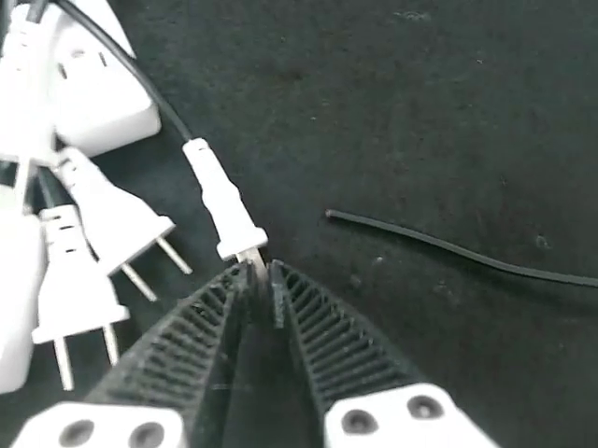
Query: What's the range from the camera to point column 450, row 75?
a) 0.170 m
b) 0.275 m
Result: a) 0.170 m
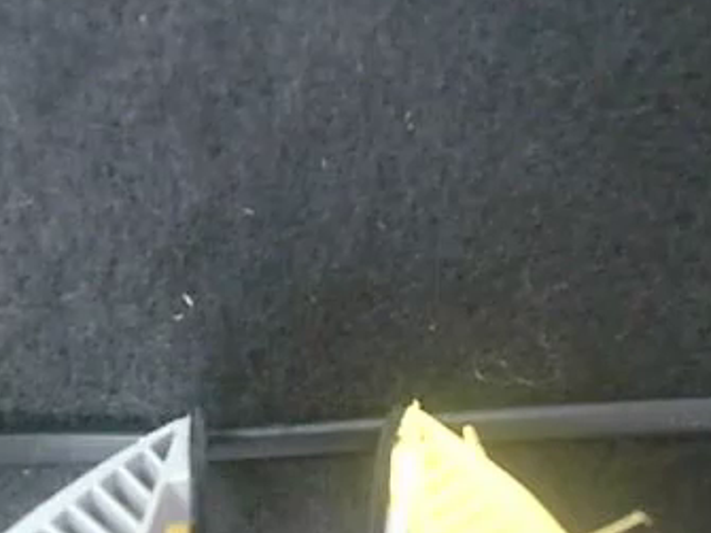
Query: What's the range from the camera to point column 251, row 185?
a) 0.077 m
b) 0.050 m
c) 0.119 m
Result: c) 0.119 m
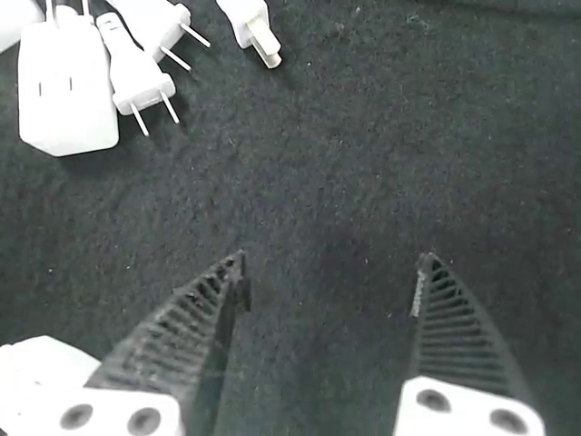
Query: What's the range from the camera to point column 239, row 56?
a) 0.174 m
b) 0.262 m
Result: a) 0.174 m
